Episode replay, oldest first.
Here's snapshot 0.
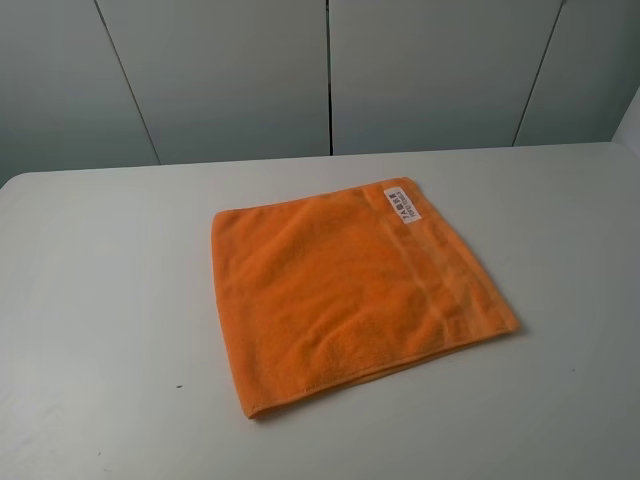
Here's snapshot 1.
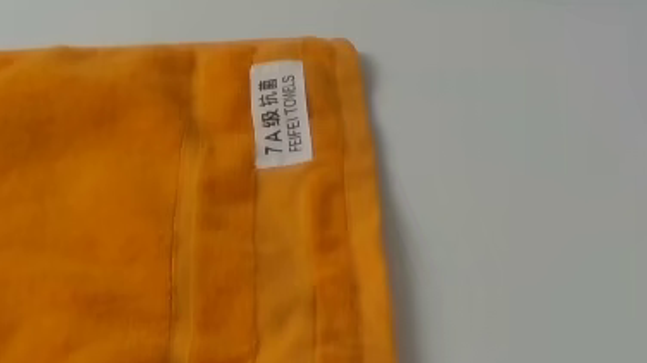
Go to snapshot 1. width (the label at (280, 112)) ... 0.026 metres.
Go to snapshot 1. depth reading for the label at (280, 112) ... 0.522 metres.
